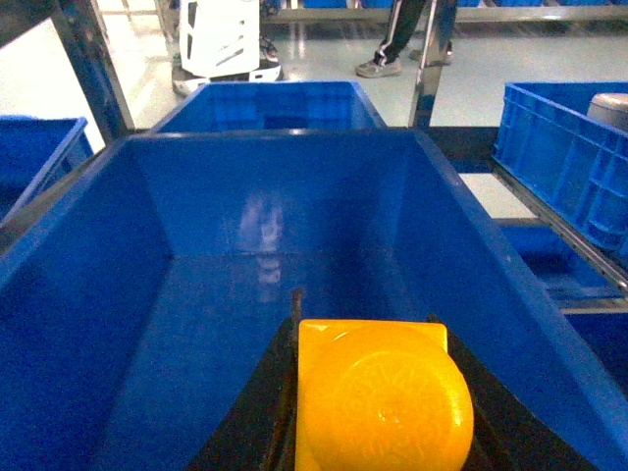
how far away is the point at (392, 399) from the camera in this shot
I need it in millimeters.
63 millimeters

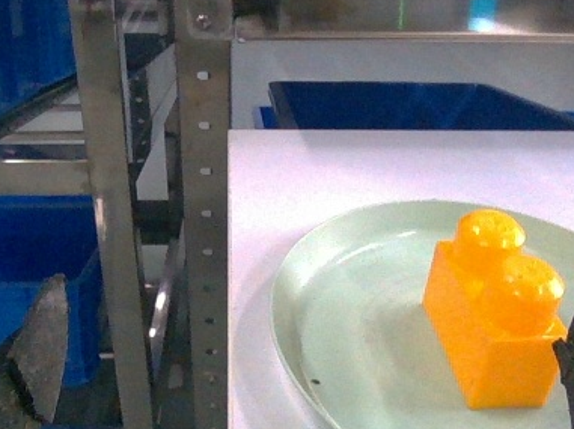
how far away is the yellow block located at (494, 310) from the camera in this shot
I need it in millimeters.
225 millimeters

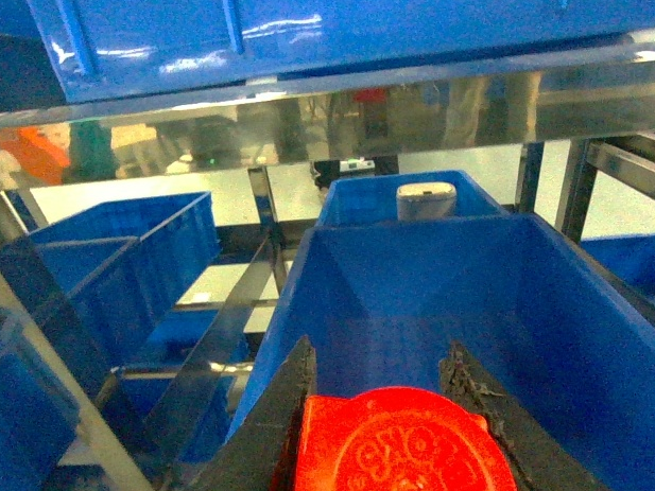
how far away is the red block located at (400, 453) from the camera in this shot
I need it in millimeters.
64 millimeters

